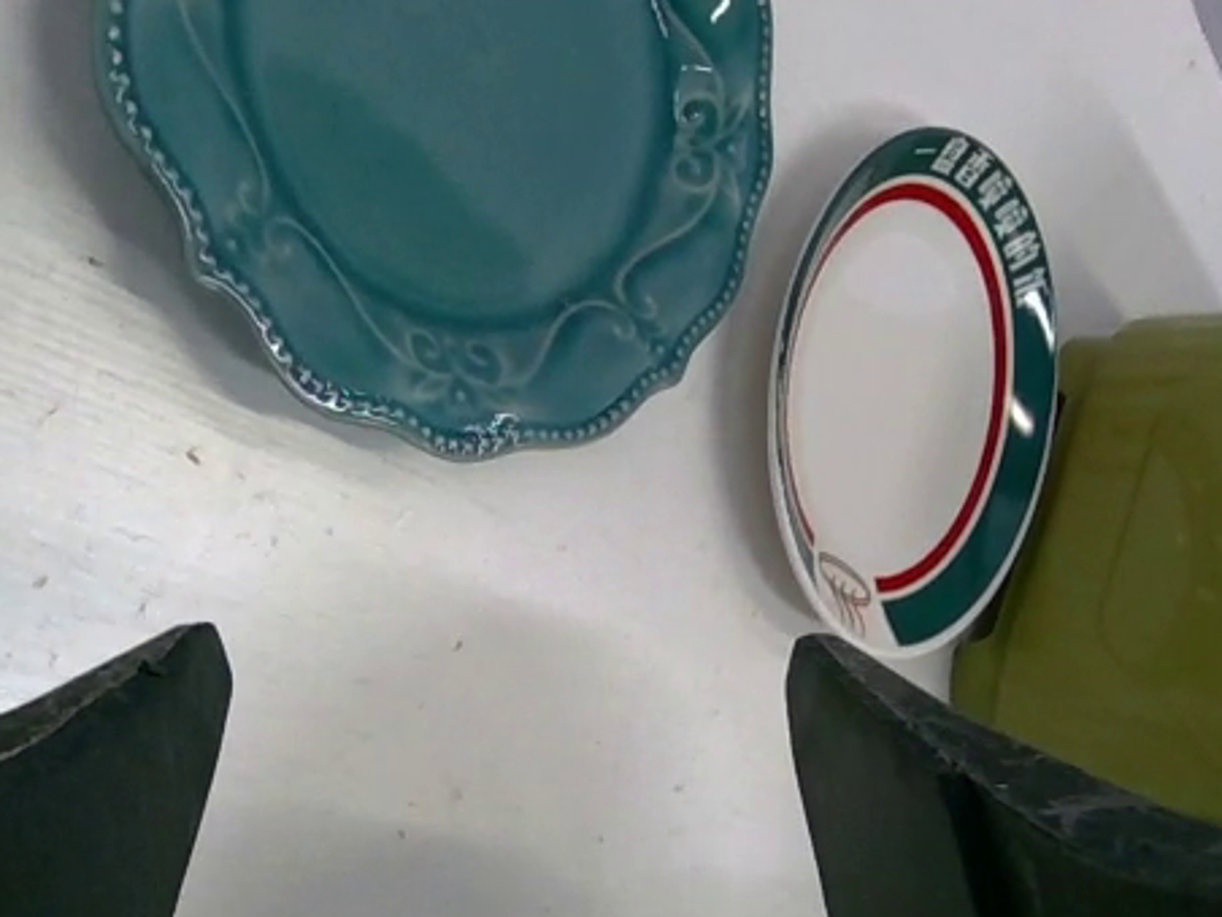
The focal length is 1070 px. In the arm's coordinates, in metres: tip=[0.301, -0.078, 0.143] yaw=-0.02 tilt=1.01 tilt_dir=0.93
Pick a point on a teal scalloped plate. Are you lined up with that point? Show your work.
Teal scalloped plate: pixel (455, 120)
Spot straight below the gripper: (149, 561)
Gap right in the picture ≈ 0.078 m
Gap up in the picture ≈ 0.108 m
Picture right, in the arm's axes = (cos(yaw), sin(yaw)) = (cos(-0.02), sin(-0.02)) = (1.000, -0.020)
Picture up, in the arm's axes = (-sin(yaw), cos(yaw)) = (0.020, 1.000)
Move = gap right × picture right + gap up × picture up = 0.078 × (1.000, -0.020) + 0.108 × (0.020, 1.000) = (0.080, 0.106) m
New position = tip + move = (0.301, -0.078) + (0.080, 0.106) = (0.381, 0.028) m
Distance to move = √(0.080² + 0.106²) = 0.133 m
Lined up (within 0.02 m)? 0.133 ≥ 0.02, so no
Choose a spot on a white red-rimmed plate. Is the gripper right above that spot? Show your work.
White red-rimmed plate: pixel (898, 393)
Spot straight below the gripper: (149, 561)
Gap right in the picture ≈ 0.293 m
Gap up in the picture ≈ 0.040 m
Picture right, in the arm's axes = (cos(yaw), sin(yaw)) = (cos(-0.02), sin(-0.02)) = (1.000, -0.020)
Picture up, in the arm's axes = (-sin(yaw), cos(yaw)) = (0.020, 1.000)
Move = gap right × picture right + gap up × picture up = 0.293 × (1.000, -0.020) + 0.040 × (0.020, 1.000) = (0.294, 0.034) m
New position = tip + move = (0.301, -0.078) + (0.294, 0.034) = (0.595, -0.044) m
Distance to move = √(0.294² + 0.034²) = 0.296 m
Lined up (within 0.02 m)? 0.296 ≥ 0.02, so no
